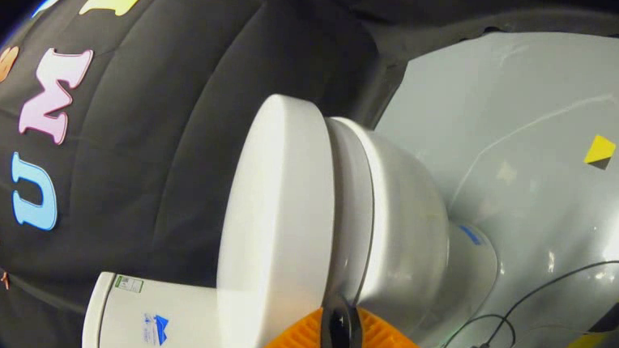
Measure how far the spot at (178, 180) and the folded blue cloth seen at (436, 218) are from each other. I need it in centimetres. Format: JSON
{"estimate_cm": null}
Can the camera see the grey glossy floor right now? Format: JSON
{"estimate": true}
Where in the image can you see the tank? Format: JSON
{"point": [153, 340]}
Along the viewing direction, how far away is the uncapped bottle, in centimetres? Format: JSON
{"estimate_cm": null}
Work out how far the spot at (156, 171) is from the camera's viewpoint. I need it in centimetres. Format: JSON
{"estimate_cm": 75.8}
